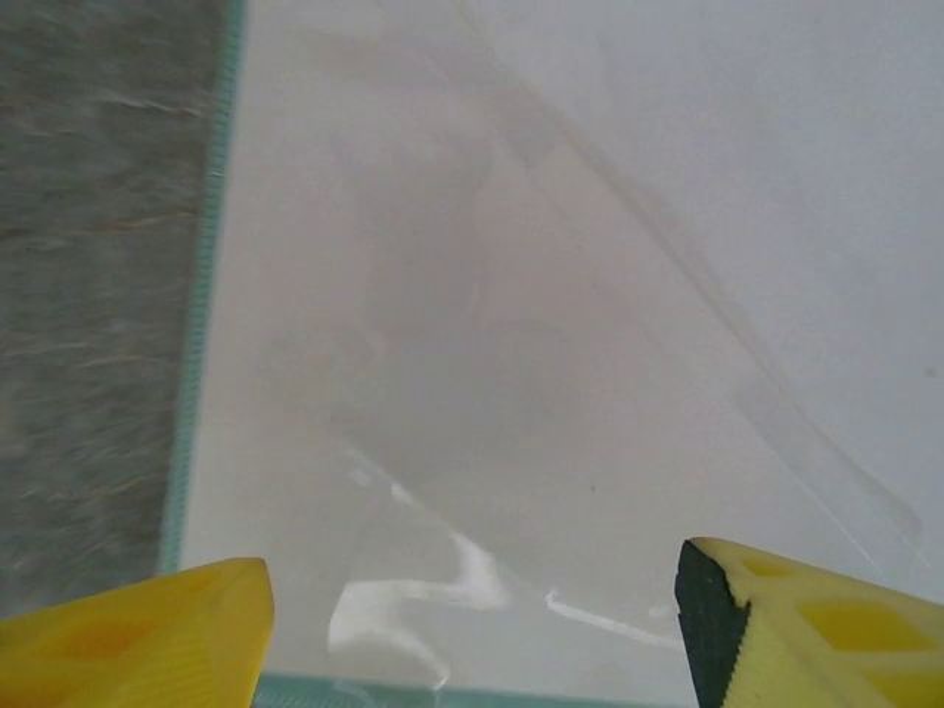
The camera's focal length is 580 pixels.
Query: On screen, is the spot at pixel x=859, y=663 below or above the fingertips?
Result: below
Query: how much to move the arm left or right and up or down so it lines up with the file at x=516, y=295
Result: right 0.009 metres and up 0.029 metres
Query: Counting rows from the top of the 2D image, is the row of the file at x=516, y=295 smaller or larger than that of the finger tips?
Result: smaller
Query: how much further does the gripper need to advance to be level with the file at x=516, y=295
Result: 0.048 metres
